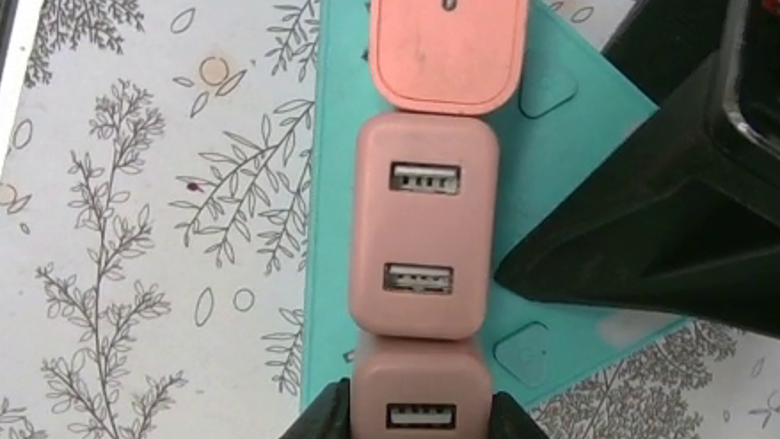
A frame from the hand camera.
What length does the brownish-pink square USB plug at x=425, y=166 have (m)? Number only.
0.039
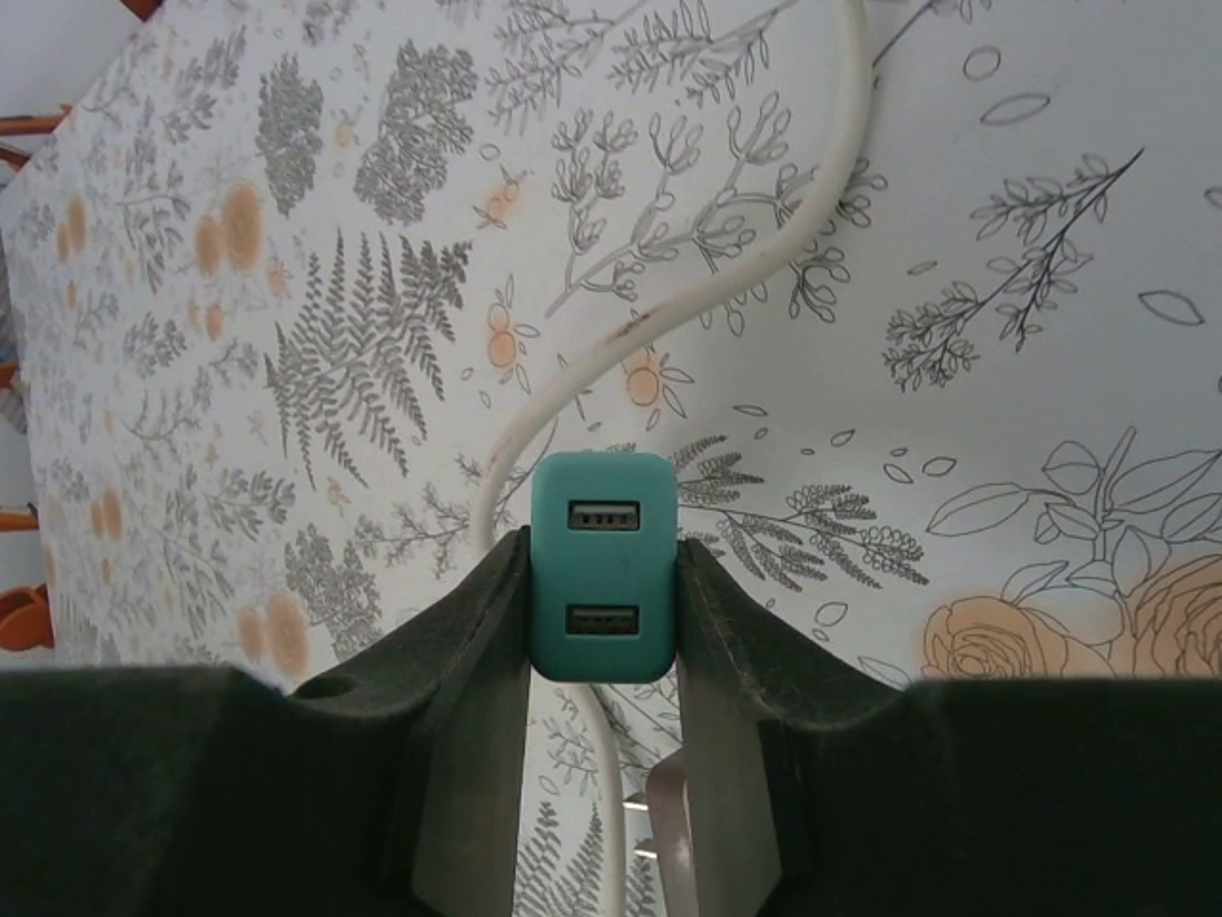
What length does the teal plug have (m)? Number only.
0.039
